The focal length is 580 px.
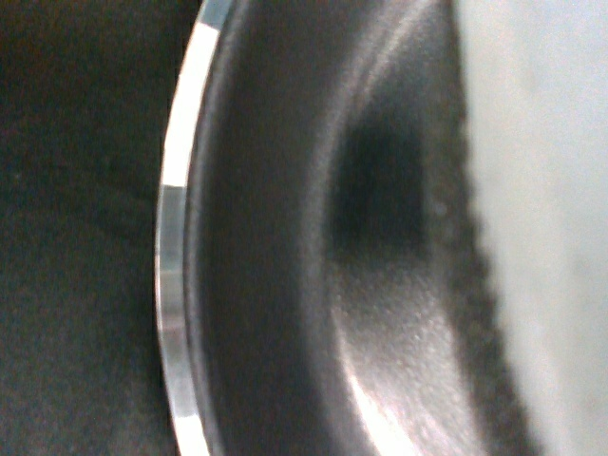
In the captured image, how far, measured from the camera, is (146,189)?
0.135 meters

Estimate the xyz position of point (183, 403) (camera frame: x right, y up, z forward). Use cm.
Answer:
(-2.1, -3.0, 9.9)

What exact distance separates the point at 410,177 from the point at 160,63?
0.064m

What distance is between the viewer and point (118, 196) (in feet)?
0.442

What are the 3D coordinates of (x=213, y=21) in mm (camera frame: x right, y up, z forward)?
(-15, 35, 97)

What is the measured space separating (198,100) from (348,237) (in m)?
0.050

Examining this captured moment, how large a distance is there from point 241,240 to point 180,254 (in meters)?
0.017

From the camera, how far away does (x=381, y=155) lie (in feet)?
0.434

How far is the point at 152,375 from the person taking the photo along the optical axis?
0.135 meters

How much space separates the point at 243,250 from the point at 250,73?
3.4cm

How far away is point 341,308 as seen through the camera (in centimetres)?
13.1

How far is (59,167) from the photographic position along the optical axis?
13.5 centimetres

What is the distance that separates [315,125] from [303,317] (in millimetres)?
42

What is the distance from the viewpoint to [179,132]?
9.8 cm

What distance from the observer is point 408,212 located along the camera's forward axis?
133 millimetres

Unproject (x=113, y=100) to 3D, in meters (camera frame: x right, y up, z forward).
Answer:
(-0.044, 0.030, 0.135)

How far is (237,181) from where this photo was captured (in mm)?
110
